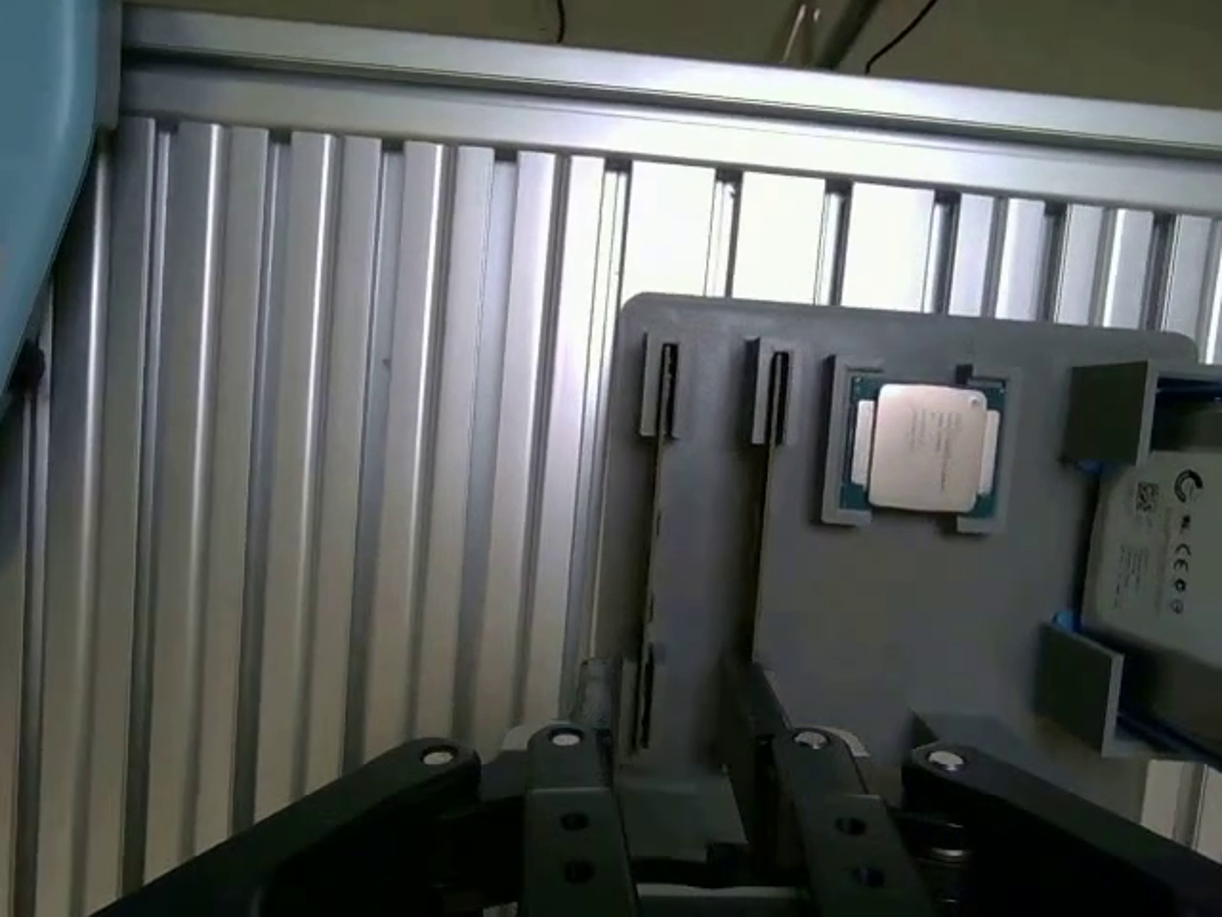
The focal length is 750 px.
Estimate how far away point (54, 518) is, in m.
0.27
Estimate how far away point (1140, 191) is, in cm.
27.0
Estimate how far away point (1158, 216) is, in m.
0.27
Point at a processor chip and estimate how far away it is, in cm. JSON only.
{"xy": [927, 440], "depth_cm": 25.2}
